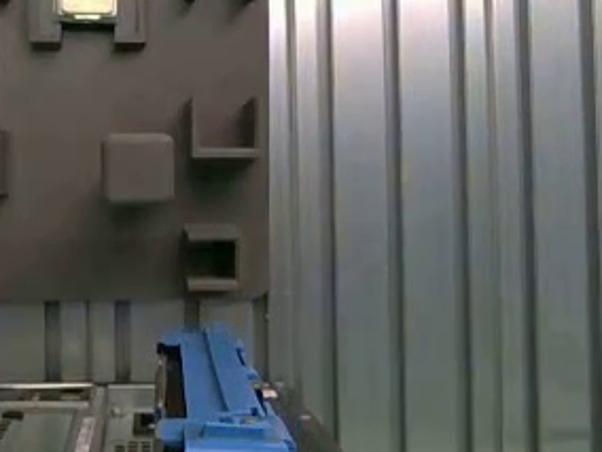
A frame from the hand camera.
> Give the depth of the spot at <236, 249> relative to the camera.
441 millimeters
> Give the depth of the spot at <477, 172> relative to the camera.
510 millimeters
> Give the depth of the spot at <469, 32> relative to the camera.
507 millimeters
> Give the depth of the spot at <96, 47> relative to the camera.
454 millimeters
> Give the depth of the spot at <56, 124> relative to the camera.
452 millimeters
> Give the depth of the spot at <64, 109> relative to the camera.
453 millimeters
